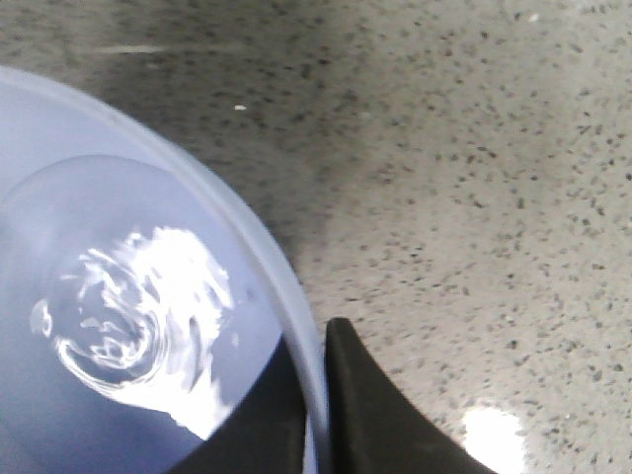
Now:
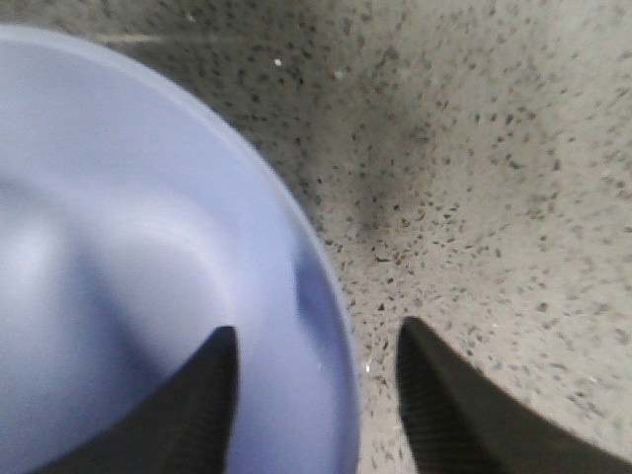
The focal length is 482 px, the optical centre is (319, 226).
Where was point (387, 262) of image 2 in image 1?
[357, 300]
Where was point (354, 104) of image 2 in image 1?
[317, 147]
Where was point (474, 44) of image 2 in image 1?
[434, 85]
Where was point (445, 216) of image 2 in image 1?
[412, 256]
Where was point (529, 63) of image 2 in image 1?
[490, 102]
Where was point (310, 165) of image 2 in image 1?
[277, 208]
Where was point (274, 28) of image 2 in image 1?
[236, 75]
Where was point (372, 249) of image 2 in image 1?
[343, 289]
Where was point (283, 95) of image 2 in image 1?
[249, 140]
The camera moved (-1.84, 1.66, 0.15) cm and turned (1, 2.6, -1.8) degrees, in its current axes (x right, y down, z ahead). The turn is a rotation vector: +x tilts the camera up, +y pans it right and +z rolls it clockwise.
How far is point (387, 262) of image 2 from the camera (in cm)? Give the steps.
Match in image 1: (357, 300)
Lens distortion: small
Corrected for the turn = (357, 300) rotated by (-1, -2.6, 1.8) degrees = (333, 309)
Disparity in x = 333 - 387 = -54 px
Pixels from centre = 333 - 319 = 14 px
Depth = (focal length * move right - pixels from centre * move ahead) / disparity = (482 * (-1.84) - 14 * 0.15) / (-54) = (-886.88 - 2.1) / (-54) = -888.98 / (-54) = 16.5 cm
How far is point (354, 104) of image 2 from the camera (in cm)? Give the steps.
Match in image 1: (317, 147)
Lens distortion: small
Corrected for the turn = (317, 147) rotated by (-1, -2.6, 1.8) degrees = (297, 155)
Disparity in x = 297 - 354 = -57 px
Pixels from centre = 297 - 319 = -22 px
Depth = (focal length * move right - pixels from centre * move ahead) / disparity = (482 * (-1.84) - (-22) * 0.15) / (-57) = (-886.88 - (-3.3)) / (-57) = -883.58 / (-57) = 15.5 cm
